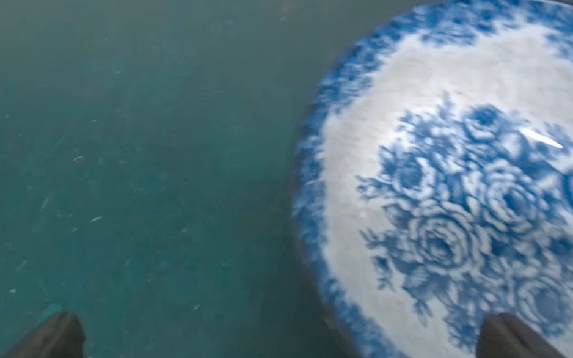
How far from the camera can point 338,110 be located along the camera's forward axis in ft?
0.515

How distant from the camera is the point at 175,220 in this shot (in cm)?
19.0

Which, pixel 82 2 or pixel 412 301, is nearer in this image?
pixel 412 301

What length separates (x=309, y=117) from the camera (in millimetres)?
152

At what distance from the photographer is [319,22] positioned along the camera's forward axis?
22.7 cm

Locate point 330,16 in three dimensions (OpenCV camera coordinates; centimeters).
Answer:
(2.5, -8.8, 22.7)

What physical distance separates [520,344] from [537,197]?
0.085 m

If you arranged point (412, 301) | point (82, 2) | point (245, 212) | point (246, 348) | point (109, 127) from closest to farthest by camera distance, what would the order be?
point (412, 301) → point (246, 348) → point (245, 212) → point (109, 127) → point (82, 2)

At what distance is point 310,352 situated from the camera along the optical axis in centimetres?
16.3

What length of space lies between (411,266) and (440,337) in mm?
22

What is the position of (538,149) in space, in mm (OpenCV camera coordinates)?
(95, -12, 162)

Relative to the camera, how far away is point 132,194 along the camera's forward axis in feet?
0.654

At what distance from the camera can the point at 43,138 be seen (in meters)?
0.222

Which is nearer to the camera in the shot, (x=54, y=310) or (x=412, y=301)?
(x=412, y=301)

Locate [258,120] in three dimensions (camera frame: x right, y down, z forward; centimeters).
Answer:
(-1.5, -2.9, 20.6)

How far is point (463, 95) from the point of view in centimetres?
16.7

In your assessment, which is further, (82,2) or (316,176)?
(82,2)

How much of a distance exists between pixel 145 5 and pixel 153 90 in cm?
7.0

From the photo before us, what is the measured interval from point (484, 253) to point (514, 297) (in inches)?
0.58

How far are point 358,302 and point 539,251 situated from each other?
2.71 inches

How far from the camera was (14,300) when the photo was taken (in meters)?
0.187

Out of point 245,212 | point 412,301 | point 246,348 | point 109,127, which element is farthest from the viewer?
point 109,127

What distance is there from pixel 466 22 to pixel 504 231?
75 millimetres
